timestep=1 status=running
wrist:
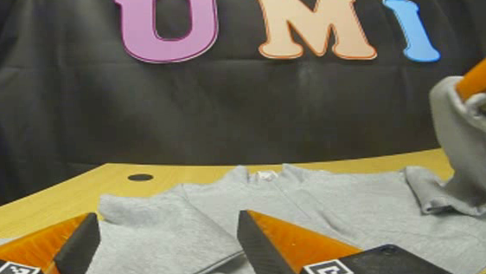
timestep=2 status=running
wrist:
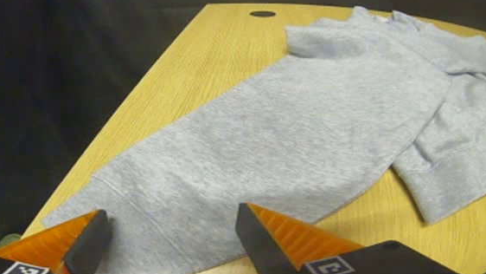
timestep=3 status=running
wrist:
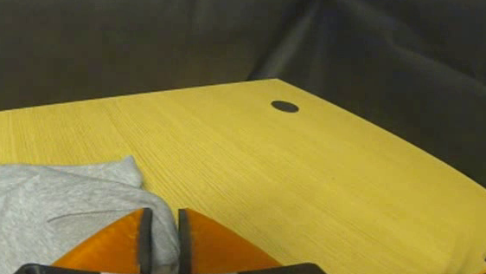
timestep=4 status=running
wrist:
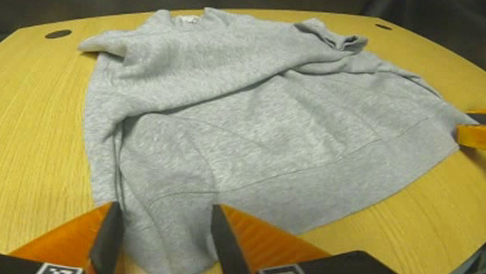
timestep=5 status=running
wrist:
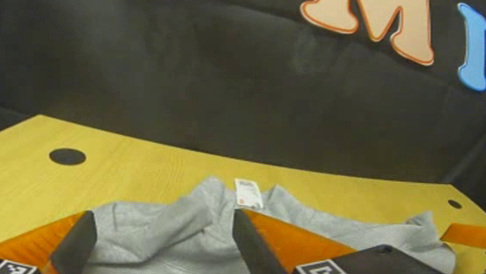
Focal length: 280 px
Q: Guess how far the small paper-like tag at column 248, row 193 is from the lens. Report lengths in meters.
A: about 0.380 meters
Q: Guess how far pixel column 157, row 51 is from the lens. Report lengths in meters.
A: about 0.417 meters
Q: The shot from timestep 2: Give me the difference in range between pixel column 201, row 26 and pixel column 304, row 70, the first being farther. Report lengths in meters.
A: about 0.139 meters
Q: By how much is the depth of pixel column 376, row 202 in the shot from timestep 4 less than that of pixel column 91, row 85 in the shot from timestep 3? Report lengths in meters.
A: 0.248 meters
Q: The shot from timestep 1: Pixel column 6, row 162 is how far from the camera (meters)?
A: about 0.571 meters
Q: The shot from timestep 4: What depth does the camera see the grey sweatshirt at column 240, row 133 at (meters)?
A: about 0.217 meters
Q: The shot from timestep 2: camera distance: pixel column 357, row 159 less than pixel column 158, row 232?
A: no
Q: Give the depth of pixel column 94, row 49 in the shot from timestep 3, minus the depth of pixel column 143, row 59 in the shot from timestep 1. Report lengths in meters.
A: -0.243 meters
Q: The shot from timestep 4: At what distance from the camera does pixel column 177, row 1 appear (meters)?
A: about 0.607 meters
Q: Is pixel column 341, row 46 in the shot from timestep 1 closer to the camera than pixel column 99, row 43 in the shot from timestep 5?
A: no
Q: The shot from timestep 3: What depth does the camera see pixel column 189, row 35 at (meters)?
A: about 0.480 meters
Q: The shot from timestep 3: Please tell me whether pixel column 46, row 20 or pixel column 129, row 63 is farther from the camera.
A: pixel column 129, row 63
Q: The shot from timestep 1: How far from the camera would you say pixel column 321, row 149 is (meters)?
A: about 0.758 meters
